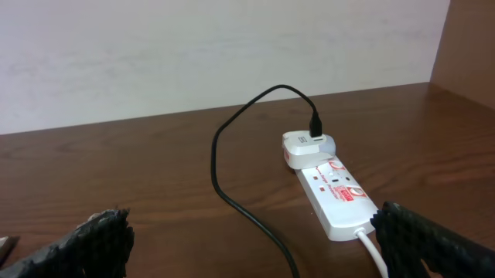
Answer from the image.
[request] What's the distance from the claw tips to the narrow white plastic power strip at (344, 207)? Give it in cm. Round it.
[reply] 23cm
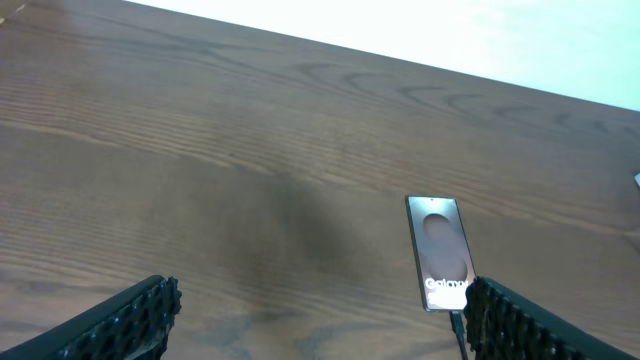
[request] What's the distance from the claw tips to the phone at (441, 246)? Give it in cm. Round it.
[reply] 39cm
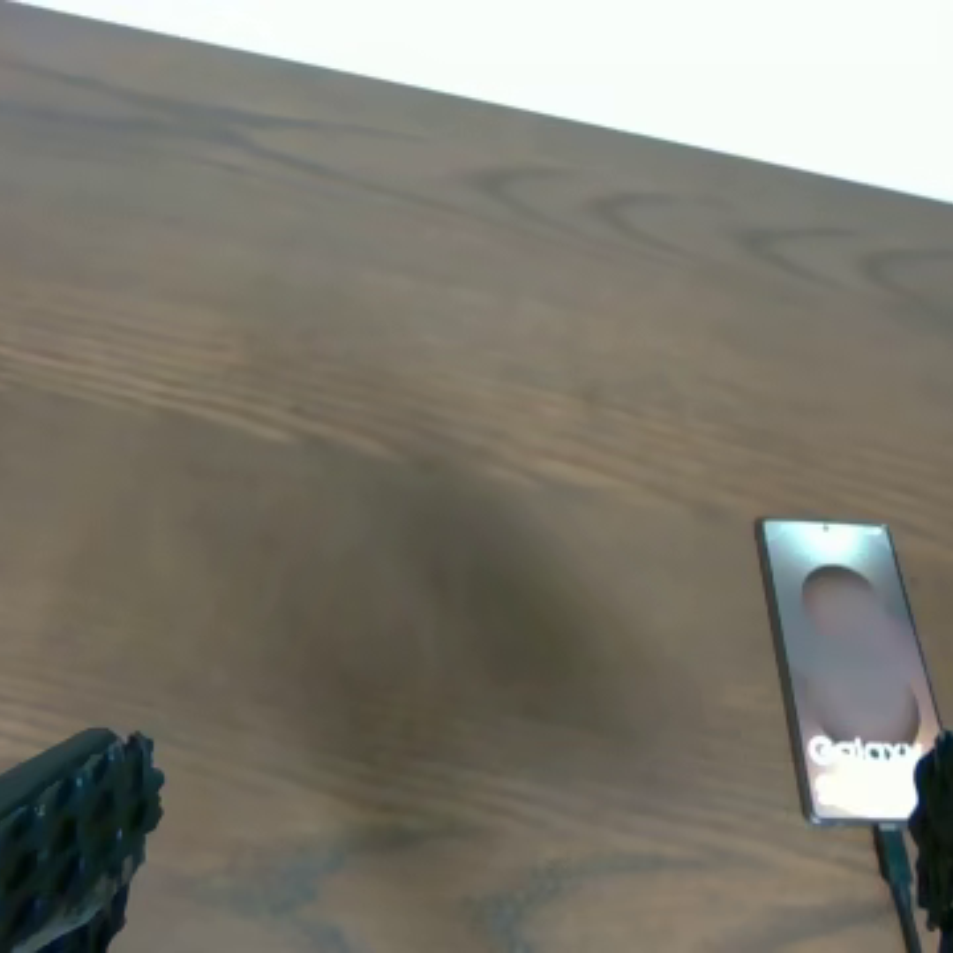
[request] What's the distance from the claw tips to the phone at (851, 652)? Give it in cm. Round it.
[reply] 39cm
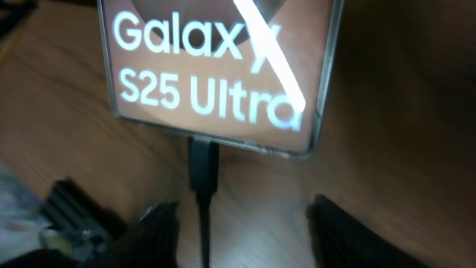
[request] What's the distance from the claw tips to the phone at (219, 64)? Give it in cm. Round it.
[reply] 6cm
